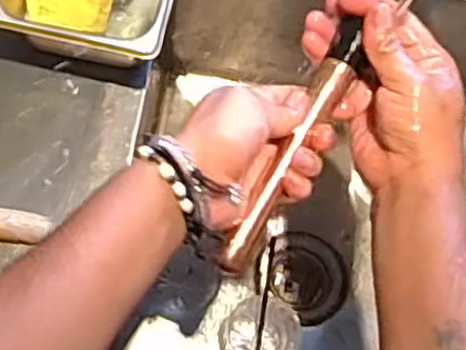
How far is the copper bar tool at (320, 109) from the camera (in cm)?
50.6
